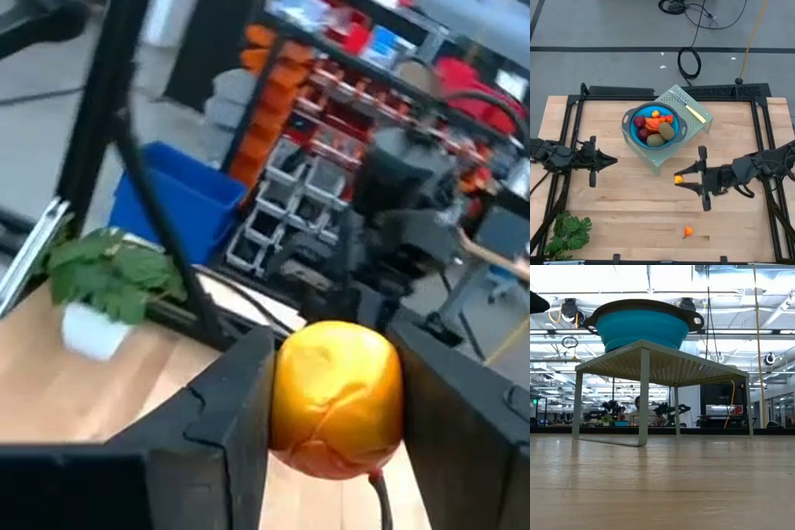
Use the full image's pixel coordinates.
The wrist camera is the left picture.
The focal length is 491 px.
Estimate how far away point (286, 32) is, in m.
2.392
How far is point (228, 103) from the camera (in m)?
2.620
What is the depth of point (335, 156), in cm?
221.4
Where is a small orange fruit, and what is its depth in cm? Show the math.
Pixel: (338, 398)
Edges: (334, 479), (340, 321)
Span in the image = √((340 - 334)² + (479 - 321)²) = 158 px
True span ≈ 2.9 cm
Distance = focal length × true span / span in the image = 491 × 2.9 / 158 = 9.0 cm
